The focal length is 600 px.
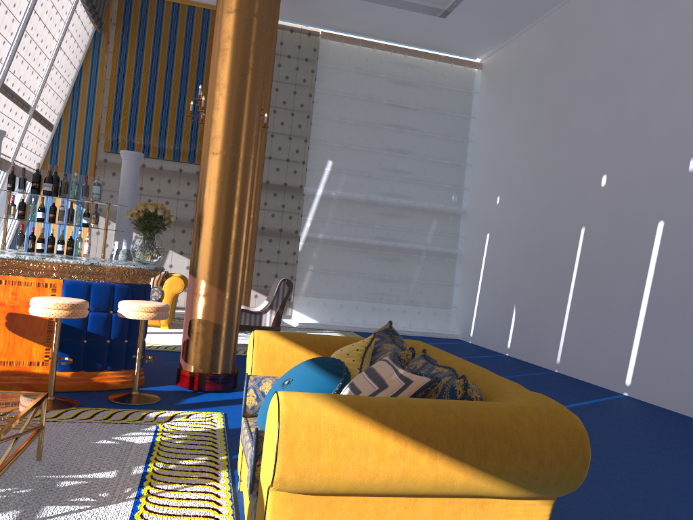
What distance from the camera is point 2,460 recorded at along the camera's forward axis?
2612 millimetres

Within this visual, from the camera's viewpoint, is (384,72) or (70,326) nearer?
(70,326)

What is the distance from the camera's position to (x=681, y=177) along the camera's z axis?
6893 mm

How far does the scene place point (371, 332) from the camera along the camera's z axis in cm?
1176

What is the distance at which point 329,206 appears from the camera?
1182cm

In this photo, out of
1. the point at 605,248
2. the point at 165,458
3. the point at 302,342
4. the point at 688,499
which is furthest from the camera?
the point at 605,248

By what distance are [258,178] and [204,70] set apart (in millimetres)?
2827

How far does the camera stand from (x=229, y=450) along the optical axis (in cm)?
379

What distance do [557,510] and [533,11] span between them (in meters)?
9.06

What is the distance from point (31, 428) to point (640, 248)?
6799 millimetres

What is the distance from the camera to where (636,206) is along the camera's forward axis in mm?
7566

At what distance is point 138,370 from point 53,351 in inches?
26.0

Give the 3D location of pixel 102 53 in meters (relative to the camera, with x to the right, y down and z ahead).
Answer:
(-4.65, -3.86, 10.86)

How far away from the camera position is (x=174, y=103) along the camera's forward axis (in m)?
11.1

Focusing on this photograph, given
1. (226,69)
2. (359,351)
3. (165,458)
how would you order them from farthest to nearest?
(226,69) > (165,458) > (359,351)

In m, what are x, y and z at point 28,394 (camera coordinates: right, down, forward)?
(-1.42, 0.55, 2.57)

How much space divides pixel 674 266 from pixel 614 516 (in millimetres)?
4391

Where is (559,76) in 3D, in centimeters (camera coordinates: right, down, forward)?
(320, -304, 961)

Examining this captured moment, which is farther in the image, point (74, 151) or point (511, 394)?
point (74, 151)

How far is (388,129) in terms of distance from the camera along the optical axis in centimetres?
1209

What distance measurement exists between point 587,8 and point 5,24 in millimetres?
8017

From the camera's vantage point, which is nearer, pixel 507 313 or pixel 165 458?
pixel 165 458

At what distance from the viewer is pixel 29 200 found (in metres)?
5.86
